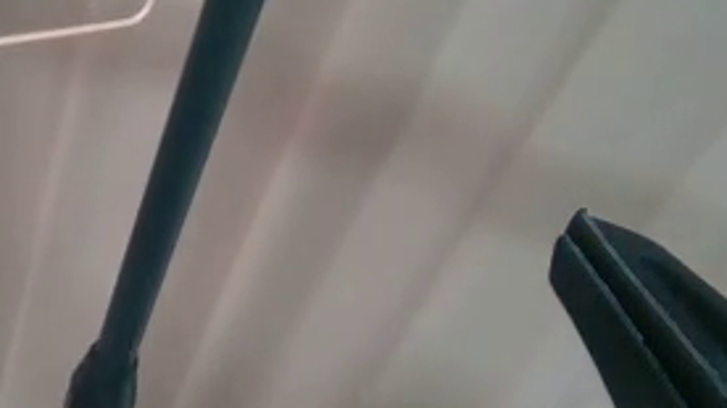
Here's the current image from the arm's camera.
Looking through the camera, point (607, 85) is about 26.0 inches away.
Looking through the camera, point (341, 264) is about 30.7 inches away.
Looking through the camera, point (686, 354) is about 4.5 inches away.
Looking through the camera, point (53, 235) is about 31.2 inches away.
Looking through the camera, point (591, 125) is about 26.8 inches away.
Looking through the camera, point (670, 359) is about 4.6 inches away.
